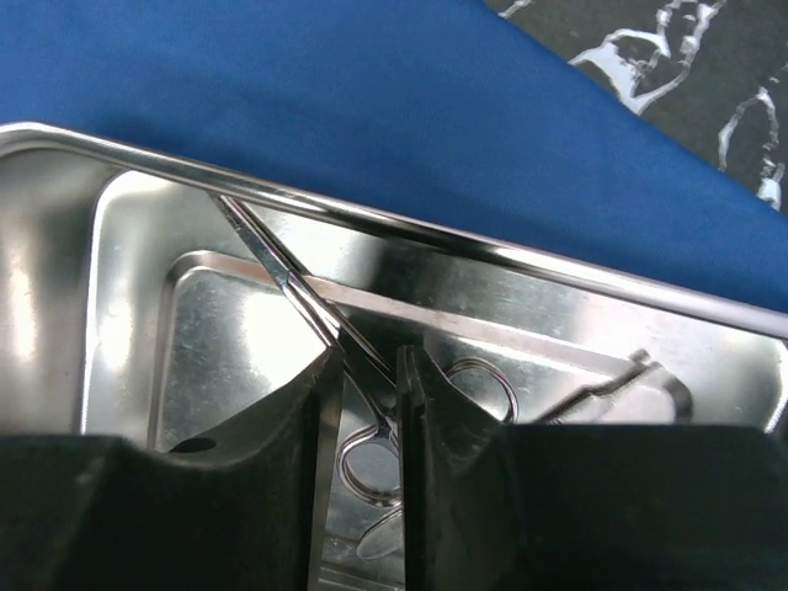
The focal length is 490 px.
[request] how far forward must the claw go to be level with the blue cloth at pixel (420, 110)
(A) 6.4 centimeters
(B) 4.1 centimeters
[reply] B
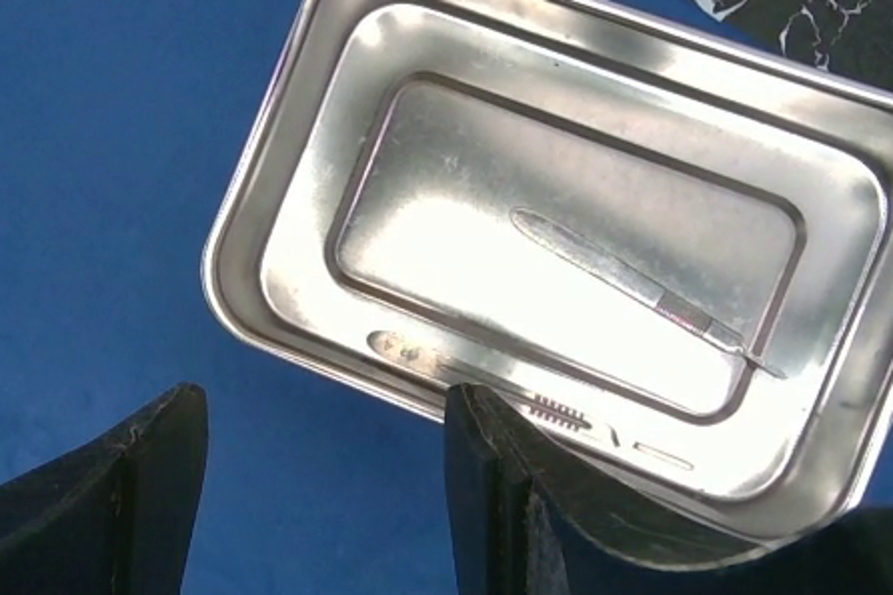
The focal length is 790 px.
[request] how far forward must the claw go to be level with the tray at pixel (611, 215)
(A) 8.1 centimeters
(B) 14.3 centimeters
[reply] B
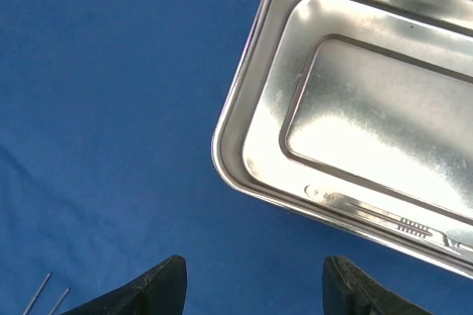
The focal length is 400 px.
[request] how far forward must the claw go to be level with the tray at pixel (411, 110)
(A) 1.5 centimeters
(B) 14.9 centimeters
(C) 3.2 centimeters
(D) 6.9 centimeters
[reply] B
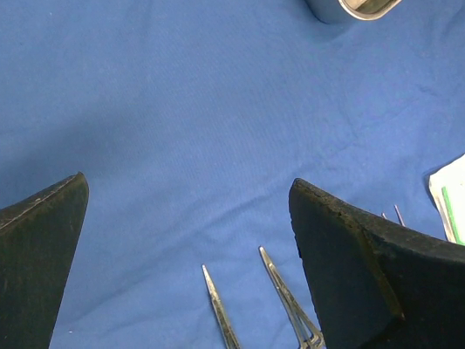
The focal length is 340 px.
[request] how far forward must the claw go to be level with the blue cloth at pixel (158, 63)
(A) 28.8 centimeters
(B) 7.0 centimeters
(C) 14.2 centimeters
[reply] C
